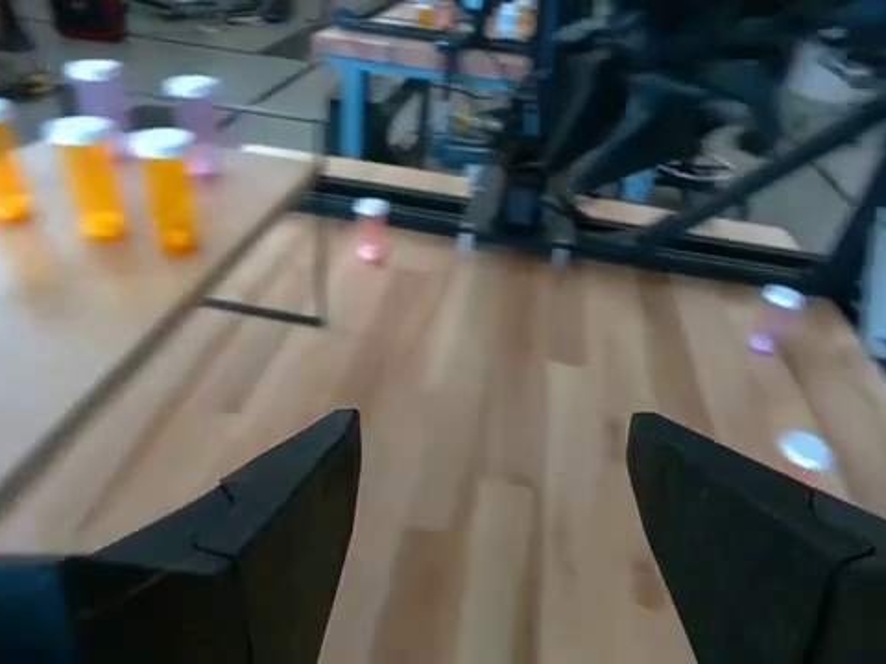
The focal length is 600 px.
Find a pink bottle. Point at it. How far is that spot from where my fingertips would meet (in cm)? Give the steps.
Where the fingertips would meet: pixel (507, 441), depth ≈ 11.0 cm
Pink bottle: pixel (192, 89), depth ≈ 37.5 cm
Ahead = object depth − fingertip depth = 37.5 − 11.0 = 26.5 cm
Right of the fingertips ≈ -17.4 cm
Down from the fingertips ≈ -17.5 cm
Straight-line distance = √(ahead² + right² + down²) = √(26.5² + (-17.4)² + (-17.5)²) = 36.2 cm
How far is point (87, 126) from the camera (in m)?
0.300
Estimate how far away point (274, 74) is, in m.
3.920
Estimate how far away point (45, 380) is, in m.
0.237
